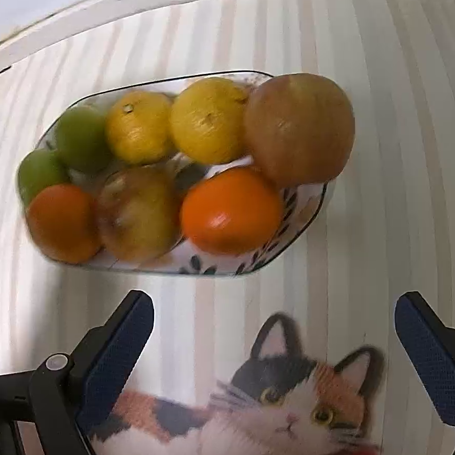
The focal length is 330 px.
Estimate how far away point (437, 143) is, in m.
0.236
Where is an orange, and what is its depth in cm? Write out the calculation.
Position in the image: (233, 212)
Endpoints: (184, 234), (278, 192)
Apparent size = √((278 - 184)² + (234 - 192)²) = 103 px
Real size ≈ 6.0 cm
Depth = focal length × real size / apparent size = 330 × 6.0 / 103 = 19.2 cm
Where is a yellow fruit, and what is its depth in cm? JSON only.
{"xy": [206, 117], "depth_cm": 19.4}
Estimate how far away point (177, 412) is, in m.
0.207
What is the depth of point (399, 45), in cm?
26.4
